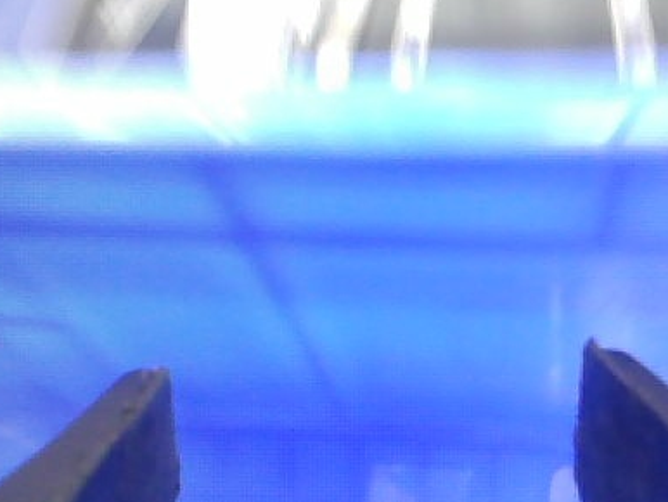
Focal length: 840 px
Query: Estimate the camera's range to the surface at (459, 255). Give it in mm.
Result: Roughly 177 mm.
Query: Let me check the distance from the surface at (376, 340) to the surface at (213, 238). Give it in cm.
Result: roughly 5.7 cm
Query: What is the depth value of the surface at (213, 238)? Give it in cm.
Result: It's 18.5 cm away.
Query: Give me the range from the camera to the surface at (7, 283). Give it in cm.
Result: Roughly 21.7 cm from the viewpoint.
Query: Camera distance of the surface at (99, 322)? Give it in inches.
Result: The surface at (99, 322) sits about 9.1 in away.
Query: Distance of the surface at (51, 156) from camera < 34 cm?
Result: Yes.
